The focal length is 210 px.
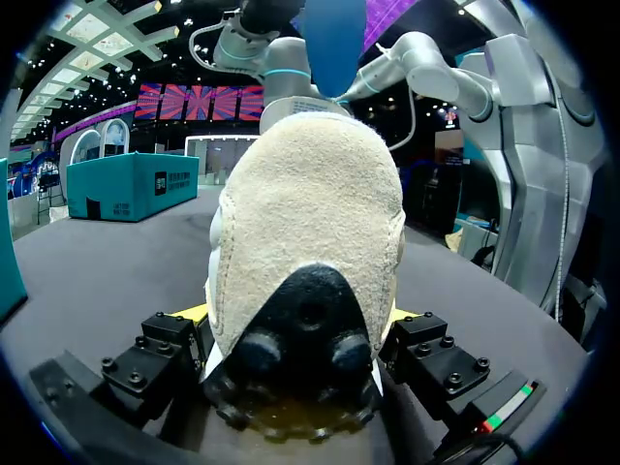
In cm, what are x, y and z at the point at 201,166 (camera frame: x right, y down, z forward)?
(-335.3, -218.3, 599.0)

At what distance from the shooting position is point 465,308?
14.9cm

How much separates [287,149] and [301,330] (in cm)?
5.5

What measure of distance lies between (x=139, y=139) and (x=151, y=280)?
7815 mm

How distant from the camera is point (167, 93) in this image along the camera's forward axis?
14.805 ft

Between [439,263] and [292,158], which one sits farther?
[439,263]

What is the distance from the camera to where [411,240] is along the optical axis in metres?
0.368

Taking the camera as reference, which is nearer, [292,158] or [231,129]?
[292,158]

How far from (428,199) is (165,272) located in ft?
18.428

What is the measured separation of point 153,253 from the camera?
0.212 m

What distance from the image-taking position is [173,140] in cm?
534.2

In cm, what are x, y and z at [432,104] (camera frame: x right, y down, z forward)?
(381.4, -375.8, 425.5)

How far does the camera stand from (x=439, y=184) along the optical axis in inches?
166.56

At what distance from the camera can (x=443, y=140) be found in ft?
13.255

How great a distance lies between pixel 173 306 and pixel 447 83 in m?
0.639

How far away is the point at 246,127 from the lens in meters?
5.941

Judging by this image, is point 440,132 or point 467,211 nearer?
point 467,211

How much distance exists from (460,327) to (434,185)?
5502 mm

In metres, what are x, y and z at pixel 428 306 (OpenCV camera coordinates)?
(0.120, 0.071, 0.160)

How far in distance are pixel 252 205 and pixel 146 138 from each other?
7.826 m

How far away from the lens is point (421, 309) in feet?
0.511

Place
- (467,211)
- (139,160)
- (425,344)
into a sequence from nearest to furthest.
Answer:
(425,344) → (139,160) → (467,211)

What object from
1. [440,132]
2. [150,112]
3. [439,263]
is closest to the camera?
[439,263]
